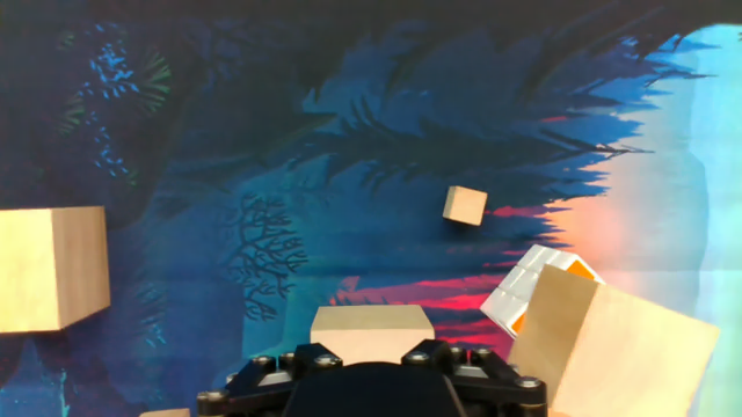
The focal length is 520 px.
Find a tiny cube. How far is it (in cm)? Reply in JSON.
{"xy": [465, 200], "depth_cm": 31.5}
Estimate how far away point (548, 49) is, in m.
0.34
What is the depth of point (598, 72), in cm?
33.9
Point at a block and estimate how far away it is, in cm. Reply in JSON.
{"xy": [55, 291], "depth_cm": 26.4}
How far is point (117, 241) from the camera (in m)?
0.32
